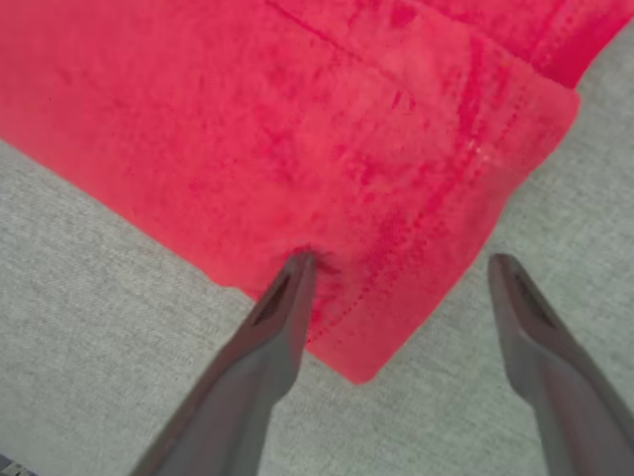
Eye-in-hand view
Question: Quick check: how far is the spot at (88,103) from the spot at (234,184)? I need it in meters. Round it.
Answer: 0.04 meters

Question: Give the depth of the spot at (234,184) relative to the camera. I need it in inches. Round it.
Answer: 5 inches

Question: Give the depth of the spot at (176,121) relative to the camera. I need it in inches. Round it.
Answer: 5 inches

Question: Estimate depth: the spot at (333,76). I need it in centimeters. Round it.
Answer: 11 centimeters

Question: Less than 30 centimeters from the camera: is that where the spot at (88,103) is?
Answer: yes

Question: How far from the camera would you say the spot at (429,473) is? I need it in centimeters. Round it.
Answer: 13 centimeters

